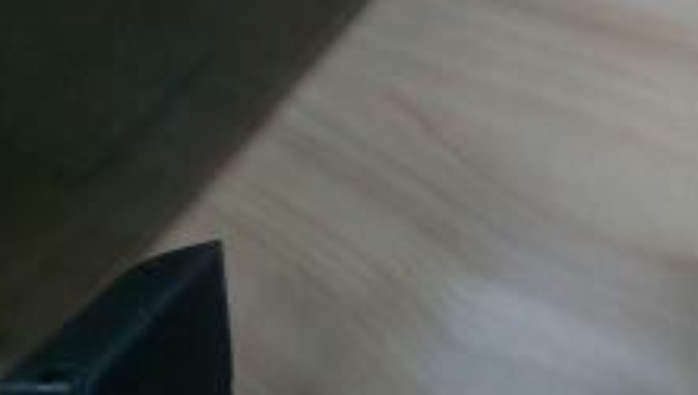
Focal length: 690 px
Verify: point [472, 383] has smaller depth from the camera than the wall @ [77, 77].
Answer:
Yes
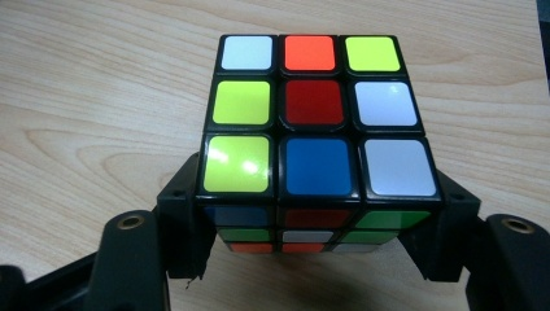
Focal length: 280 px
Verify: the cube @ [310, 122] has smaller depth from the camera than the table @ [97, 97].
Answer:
Yes
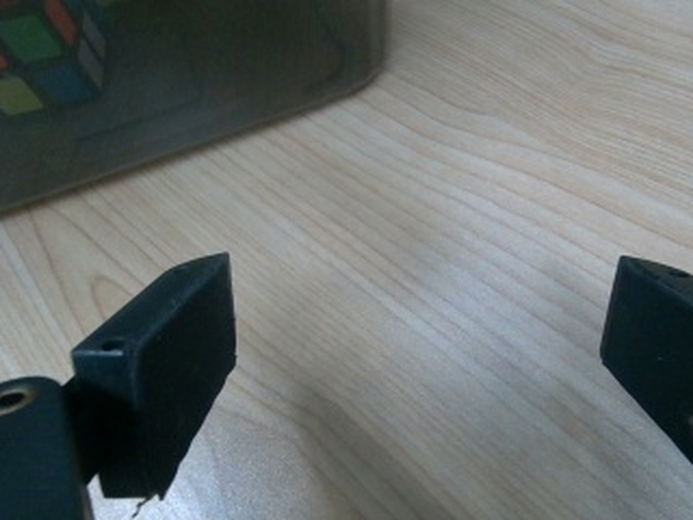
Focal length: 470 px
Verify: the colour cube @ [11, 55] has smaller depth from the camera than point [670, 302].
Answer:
No
